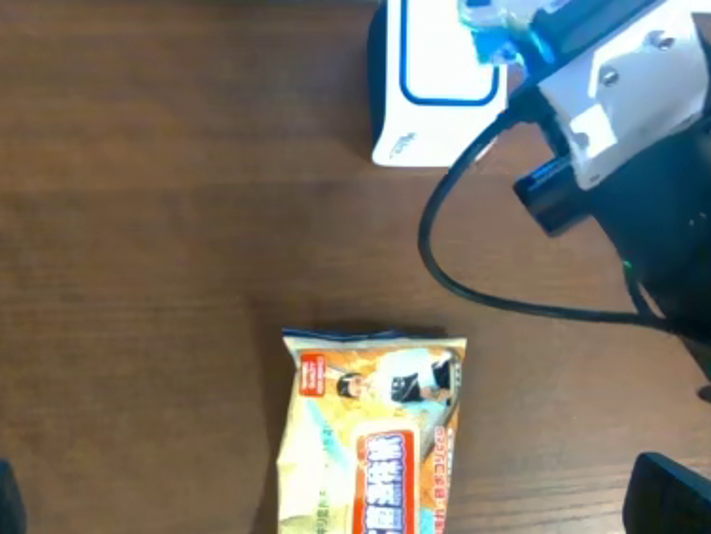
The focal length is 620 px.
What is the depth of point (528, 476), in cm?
46.4
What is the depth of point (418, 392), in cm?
42.4
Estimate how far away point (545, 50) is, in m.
0.22
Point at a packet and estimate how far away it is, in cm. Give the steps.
Position in the image: (371, 425)
Opposite edges: (278, 471), (448, 477)
Apparent size = sqrt((448 - 278)**2 + (477 - 471)**2) = 170 px
Physical size ~ 11.8 cm
Distance = focal length * physical size / apparent size = 620 * 11.8 / 170 = 43.0 cm
